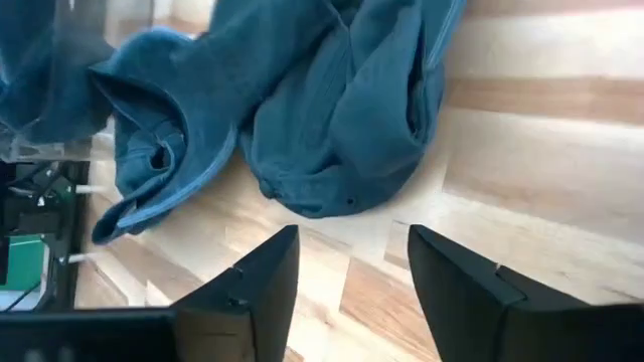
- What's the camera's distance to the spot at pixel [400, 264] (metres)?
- Estimated at 0.183 metres.
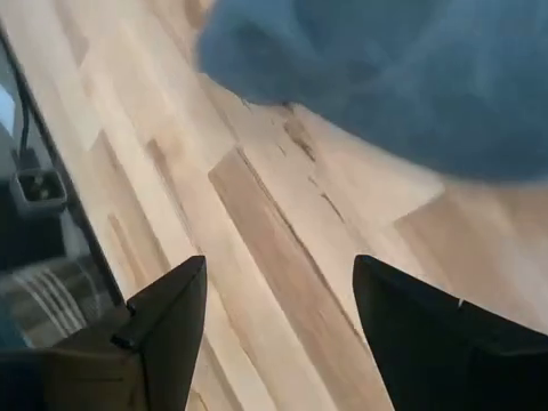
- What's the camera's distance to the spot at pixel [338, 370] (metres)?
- Estimated at 0.236 metres.
